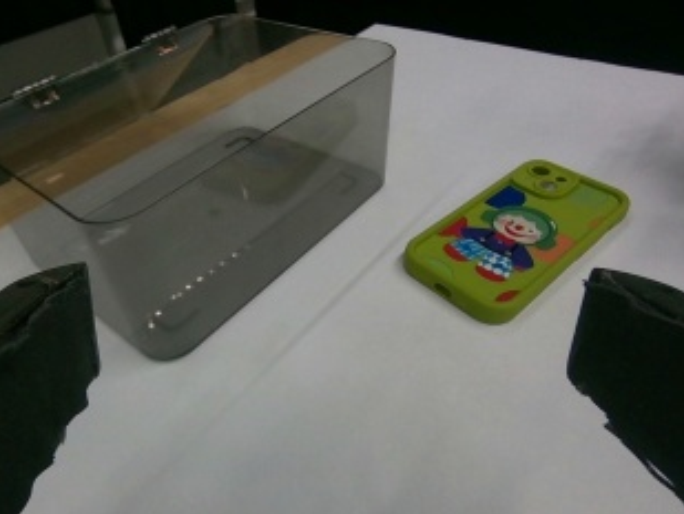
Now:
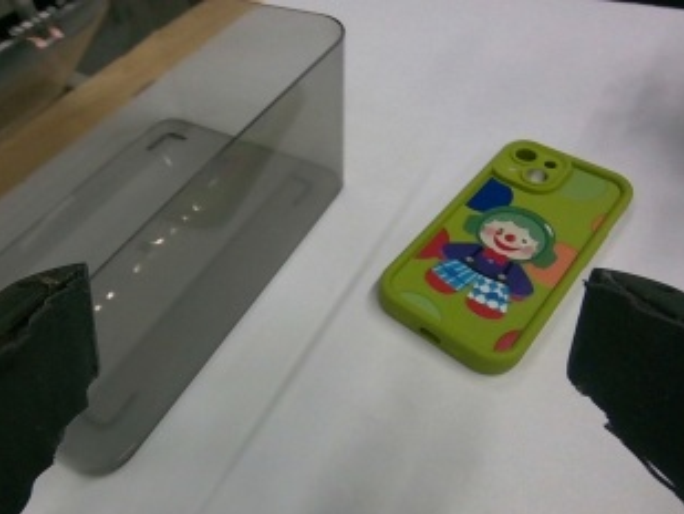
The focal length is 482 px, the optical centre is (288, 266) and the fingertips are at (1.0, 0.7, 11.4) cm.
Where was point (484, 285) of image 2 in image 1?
[492, 258]
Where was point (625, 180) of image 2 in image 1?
[624, 194]
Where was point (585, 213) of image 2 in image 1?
[586, 215]
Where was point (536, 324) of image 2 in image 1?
[533, 288]
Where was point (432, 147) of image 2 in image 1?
[462, 163]
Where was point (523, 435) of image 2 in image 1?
[514, 368]
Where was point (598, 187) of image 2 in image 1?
[600, 197]
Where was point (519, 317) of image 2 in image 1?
[518, 282]
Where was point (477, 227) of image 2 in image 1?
[492, 218]
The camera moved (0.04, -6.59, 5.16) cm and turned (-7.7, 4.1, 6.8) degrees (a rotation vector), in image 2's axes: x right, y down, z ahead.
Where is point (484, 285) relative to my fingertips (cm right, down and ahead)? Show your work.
In image 1: (492, 258)
Lens distortion: small
With the camera's turn undone = (492, 258) rotated by (7.7, -4.1, -6.8) degrees = (449, 172)
Disparity in y = 172 - 285 = -113 px
Pixels from centre = 172 - 266 = -94 px
Depth = (focal length × move down - pixels from centre × move ahead) / disparity = (482 × (-6.59) - (-94) × 5.16) / (-113) = (-3176.38 - (-485.04)) / (-113) = -2691.34 / (-113) = 23.8 cm
Right of the camera = (x - centre x) × depth / focal length = (484 - 288) × 23.8 / 482 = 9.7 cm
Down from the camera = (y - centre y) × depth / focal length = (285 - 266) × 23.8 / 482 = 0.9 cm
From the fingertips = (right, down, depth) - fingertips = (9.7, 0.9, 23.8) - (1.0, 0.7, 11.4) = (8.7, 0.2, 12.4) cm
Would closing now pinch that exact spot? no
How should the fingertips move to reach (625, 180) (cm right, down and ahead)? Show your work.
In image 1: (624, 194)
Lens distortion: small
With the camera's turn undone = (624, 194) rotated by (7.7, -4.1, -6.8) degrees = (571, 94)
Disparity in y = 94 - 180 = -86 px
Pixels from centre = 94 - 266 = -172 px
Depth = (focal length × move down - pixels from centre × move ahead) / disparity = (482 × (-6.59) - (-172) × 5.16) / (-86) = (-3176.38 - (-887.52)) / (-86) = -2288.86 / (-86) = 26.6 cm
Right of the camera ≈ 18.8 cm
Down from the camera ≈ -4.8 cm
From the fingertips = (right, down, depth) - fingertips = (18.8, -4.8, 26.6) - (1.0, 0.7, 11.4) = (17.8, -5.5, 15.2) cm
Would closing now pinch that exact spot? no
